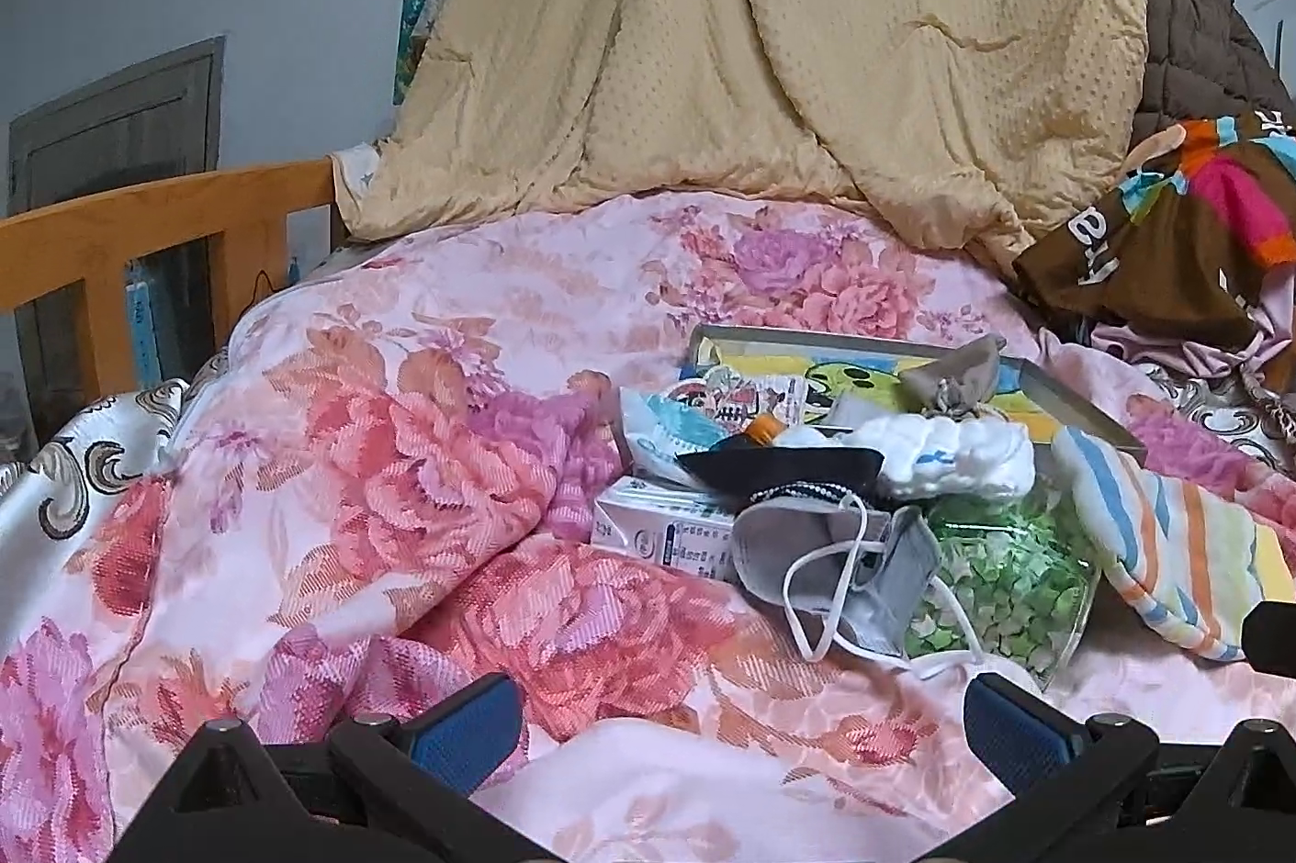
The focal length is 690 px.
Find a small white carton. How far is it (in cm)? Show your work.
Location: (667, 530)
Opposite edges: (597, 509), (727, 543)
Size in pixels = sqrt((727 - 597)^2 + (543 - 509)^2) = 134 px
True size: about 6.4 cm
Distance = focal length * true size / size in pixels = 690 * 6.4 / 134 = 33.0 cm
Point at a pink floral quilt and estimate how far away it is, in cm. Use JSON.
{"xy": [387, 452], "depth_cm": 27.3}
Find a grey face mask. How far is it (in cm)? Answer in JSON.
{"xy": [832, 566], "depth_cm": 26.6}
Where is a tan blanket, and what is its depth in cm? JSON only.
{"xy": [809, 48], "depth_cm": 87.9}
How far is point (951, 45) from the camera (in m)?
0.923
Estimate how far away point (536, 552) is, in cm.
28.1
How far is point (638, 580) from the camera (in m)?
0.282
